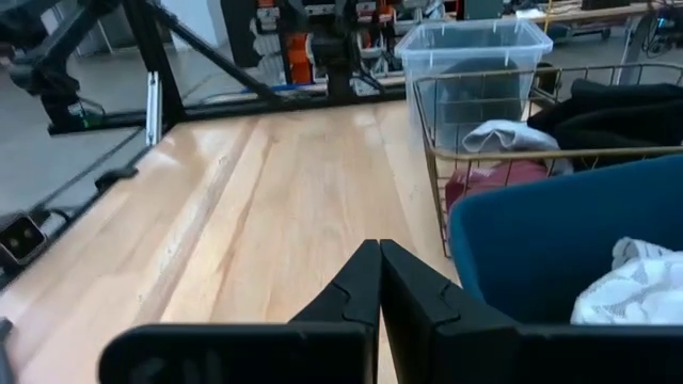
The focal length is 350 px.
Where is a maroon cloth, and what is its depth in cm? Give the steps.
Pixel: (487, 180)
Opposite edges: (445, 193), (534, 162)
Span in the image = √((534 − 445)² + (193 − 162)²) = 94 px
Physical span ≈ 8.5 cm
Depth = focal length × physical span ÷ span in the image = 350 × 8.5 ÷ 94 = 31.6 cm
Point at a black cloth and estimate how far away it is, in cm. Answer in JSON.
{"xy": [613, 116], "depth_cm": 26.9}
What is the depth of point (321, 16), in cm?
49.4
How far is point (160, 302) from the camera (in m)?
0.318
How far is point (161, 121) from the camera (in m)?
0.723
